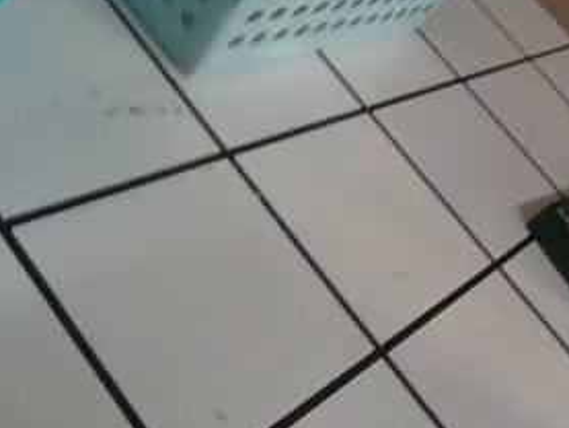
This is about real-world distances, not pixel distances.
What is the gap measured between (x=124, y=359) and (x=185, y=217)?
6.5 cm

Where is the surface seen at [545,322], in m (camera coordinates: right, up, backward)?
(0.123, -0.051, -0.374)

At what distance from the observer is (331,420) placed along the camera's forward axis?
0.280 metres

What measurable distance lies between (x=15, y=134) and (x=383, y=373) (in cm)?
15.5

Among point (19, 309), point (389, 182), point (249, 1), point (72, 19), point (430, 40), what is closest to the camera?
point (19, 309)

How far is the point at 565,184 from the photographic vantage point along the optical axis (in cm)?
46.7

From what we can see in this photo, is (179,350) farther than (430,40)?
No

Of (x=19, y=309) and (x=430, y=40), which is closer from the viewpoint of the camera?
(x=19, y=309)

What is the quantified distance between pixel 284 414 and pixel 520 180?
230mm

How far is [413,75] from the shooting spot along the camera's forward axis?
0.450m

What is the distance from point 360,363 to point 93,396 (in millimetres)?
101

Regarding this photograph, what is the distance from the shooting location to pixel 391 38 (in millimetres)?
464

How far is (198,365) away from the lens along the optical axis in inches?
10.56

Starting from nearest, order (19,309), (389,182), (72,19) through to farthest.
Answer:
(19,309) → (72,19) → (389,182)

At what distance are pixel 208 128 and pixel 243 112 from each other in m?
0.023

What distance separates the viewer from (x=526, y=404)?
33.3 centimetres

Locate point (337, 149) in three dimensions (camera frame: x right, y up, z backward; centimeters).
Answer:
(2.5, 3.0, -37.3)

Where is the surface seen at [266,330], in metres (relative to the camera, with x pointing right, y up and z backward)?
(-0.006, -0.040, -0.290)

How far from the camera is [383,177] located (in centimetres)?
37.7

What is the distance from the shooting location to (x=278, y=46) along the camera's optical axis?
1.228 ft

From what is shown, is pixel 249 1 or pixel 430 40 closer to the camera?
pixel 249 1

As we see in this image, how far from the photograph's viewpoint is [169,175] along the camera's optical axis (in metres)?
0.311

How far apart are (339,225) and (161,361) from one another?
0.110 metres
